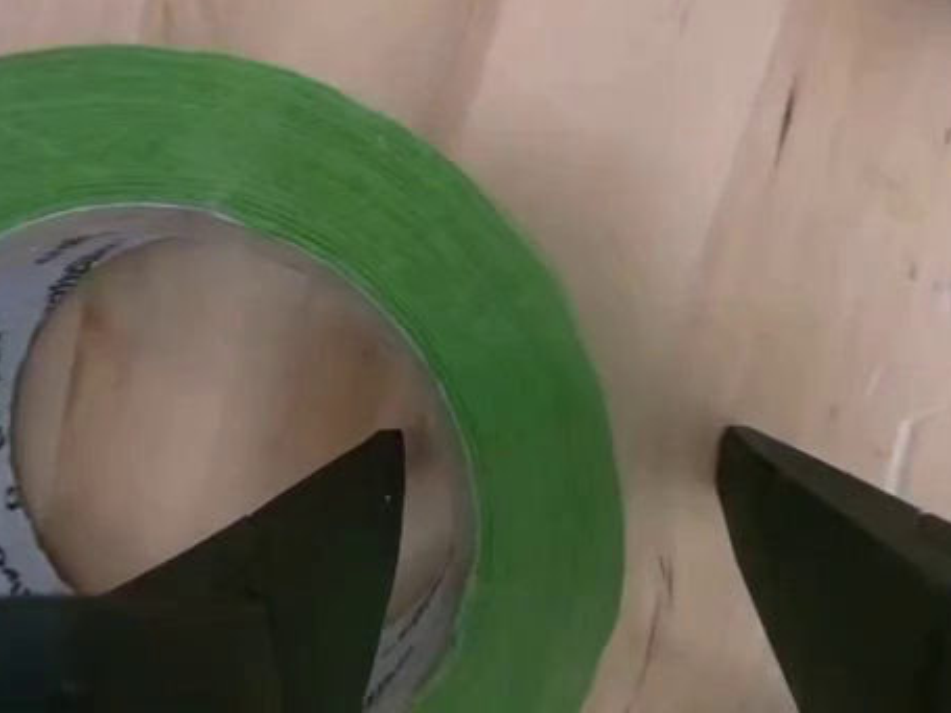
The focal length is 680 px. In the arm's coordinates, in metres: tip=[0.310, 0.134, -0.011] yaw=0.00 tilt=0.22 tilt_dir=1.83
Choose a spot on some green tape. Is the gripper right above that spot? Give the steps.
Green tape: at (40, 134)
Where the gripper would land: (571, 456)
Gap right in the image ≈ -0.066 m
Gap up in the image ≈ 0.047 m
Image right, in the arm's axes = (cos(yaw), sin(yaw)) = (cos(0.00), sin(0.00)) = (1.000, 0.000)
Image up, in the arm's axes = (-sin(yaw), cos(yaw)) = (0.000, 1.000)
Move = gap right × image right + gap up × image up = -0.066 × (1.000, 0.000) + 0.047 × (0.000, 1.000) = (-0.066, 0.047) m
New position = tip + move = (0.310, 0.134) + (-0.066, 0.047) = (0.244, 0.181) m
Length of the move = √((-0.066)² + 0.047²) = 0.081 m
Lined up (within 0.02 m)? 0.081 ≥ 0.02, so no
